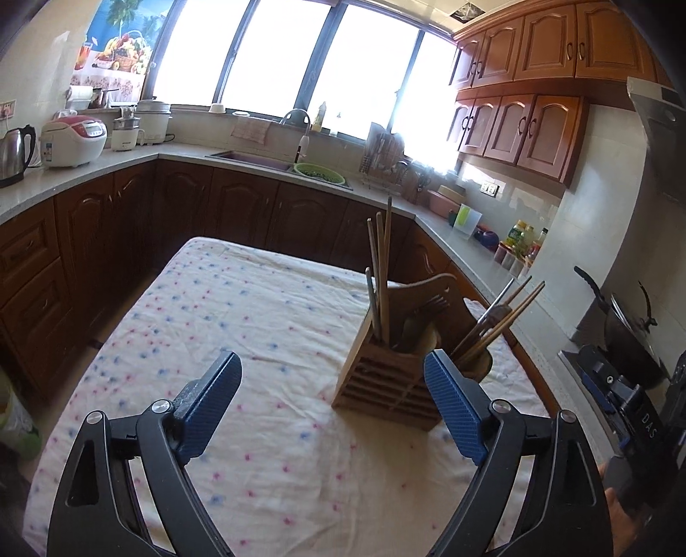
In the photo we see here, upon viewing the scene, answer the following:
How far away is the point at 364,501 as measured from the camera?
0.653 ft

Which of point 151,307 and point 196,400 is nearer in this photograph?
point 196,400

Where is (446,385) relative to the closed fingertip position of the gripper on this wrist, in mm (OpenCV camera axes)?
(46, 6, -39)

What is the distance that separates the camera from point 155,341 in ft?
0.944

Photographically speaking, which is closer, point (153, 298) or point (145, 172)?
point (153, 298)

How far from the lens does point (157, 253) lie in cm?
134.9

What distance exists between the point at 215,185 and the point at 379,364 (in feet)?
4.146

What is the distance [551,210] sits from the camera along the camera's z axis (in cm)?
94.0

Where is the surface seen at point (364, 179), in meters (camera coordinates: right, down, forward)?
(0.223, -0.656, 1.615)

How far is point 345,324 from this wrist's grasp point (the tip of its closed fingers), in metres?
0.320

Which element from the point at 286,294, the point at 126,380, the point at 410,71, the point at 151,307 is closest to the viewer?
the point at 126,380

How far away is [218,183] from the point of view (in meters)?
1.187

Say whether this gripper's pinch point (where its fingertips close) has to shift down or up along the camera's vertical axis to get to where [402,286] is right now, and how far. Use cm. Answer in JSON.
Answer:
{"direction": "up", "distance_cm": 2.9}

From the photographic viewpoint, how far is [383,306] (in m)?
0.235

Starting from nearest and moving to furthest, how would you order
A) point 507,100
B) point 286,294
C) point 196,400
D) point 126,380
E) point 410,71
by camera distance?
point 196,400, point 126,380, point 286,294, point 507,100, point 410,71

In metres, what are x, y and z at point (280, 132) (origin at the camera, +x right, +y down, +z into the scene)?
(-0.331, -0.986, 1.538)

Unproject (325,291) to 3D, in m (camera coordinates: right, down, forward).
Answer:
(-0.009, 0.021, 0.516)

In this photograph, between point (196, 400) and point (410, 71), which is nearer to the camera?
point (196, 400)

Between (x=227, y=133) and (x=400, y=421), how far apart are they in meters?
1.880

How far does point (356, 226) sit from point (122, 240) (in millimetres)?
1207

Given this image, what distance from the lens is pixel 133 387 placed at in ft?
0.724

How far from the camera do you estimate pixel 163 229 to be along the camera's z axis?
1280mm

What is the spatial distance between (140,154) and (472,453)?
1549 millimetres

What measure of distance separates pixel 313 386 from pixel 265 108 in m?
1.974

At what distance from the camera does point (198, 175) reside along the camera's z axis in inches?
45.43

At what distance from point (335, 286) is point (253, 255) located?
0.608ft

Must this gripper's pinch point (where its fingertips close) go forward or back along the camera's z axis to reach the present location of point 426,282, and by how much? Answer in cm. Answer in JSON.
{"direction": "forward", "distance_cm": 14.8}
